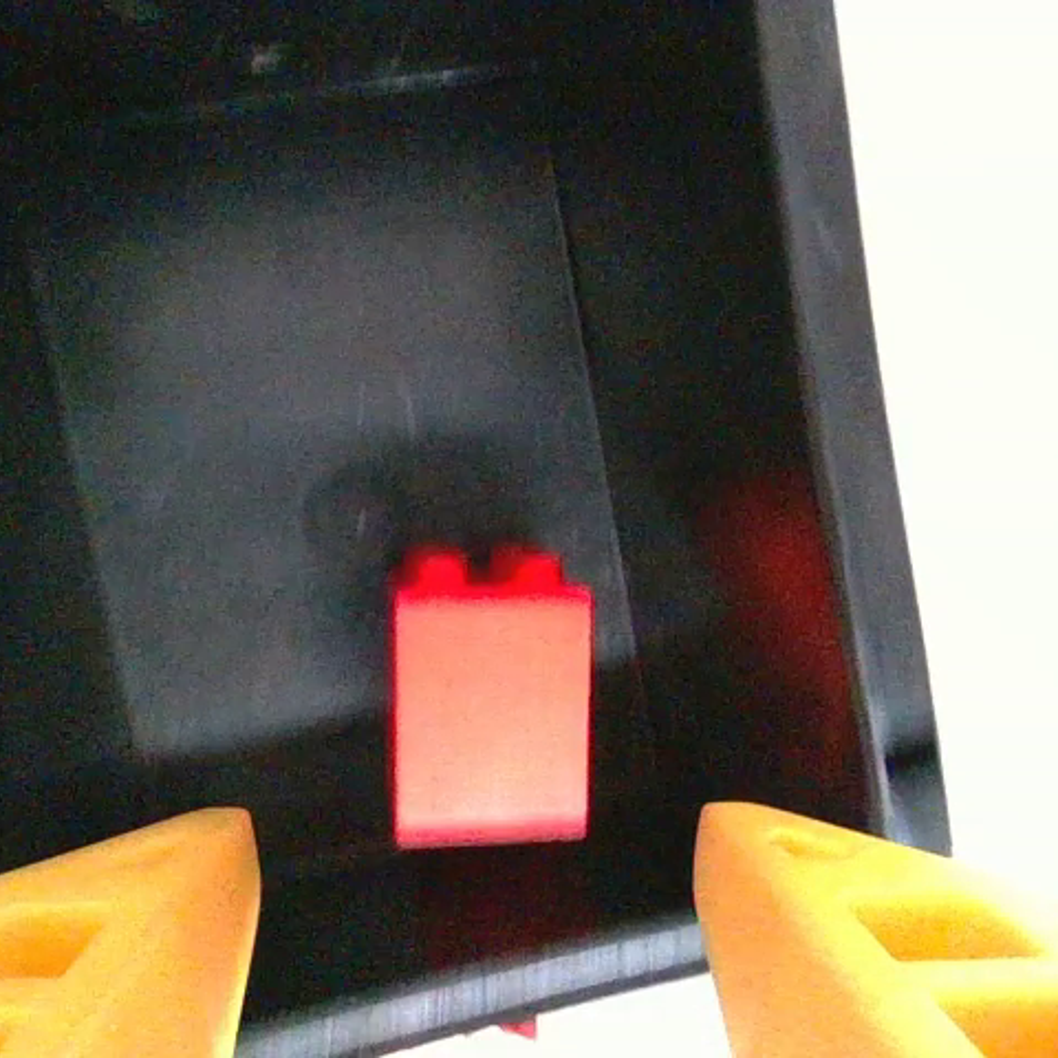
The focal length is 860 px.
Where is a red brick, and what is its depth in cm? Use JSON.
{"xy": [492, 717], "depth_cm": 13.3}
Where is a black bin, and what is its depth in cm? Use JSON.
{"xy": [829, 331], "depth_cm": 9.4}
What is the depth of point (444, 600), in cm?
13.2
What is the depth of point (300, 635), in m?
0.159
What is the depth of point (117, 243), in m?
0.149
